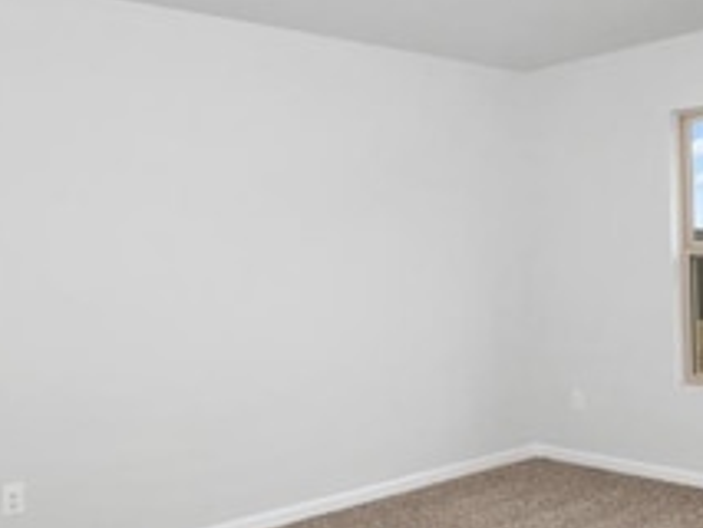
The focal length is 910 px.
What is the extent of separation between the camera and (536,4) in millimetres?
3915

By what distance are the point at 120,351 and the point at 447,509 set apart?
1659 mm

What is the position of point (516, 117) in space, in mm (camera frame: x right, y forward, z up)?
(1006, 5338, 872)

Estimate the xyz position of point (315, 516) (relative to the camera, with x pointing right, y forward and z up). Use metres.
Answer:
(-0.14, 4.42, -1.20)

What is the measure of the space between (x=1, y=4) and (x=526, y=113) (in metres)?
2.84

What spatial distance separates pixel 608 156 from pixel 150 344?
256 cm

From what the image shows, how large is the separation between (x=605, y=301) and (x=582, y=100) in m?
1.14

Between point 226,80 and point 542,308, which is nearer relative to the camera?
point 226,80

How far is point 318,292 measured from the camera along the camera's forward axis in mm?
4525

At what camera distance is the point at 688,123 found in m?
4.58

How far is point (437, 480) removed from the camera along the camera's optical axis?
4889mm

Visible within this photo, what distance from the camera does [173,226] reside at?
4115 millimetres

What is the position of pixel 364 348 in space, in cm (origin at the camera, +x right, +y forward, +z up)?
(10, 467, -43)

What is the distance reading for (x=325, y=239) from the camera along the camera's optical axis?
15.0ft

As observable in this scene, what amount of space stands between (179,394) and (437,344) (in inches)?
58.0

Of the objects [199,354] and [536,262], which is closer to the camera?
[199,354]

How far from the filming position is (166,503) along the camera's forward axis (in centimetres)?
406

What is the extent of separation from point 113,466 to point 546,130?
9.65 ft

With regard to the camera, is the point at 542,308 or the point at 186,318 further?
the point at 542,308

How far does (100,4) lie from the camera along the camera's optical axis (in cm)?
393

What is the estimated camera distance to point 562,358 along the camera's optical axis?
518cm
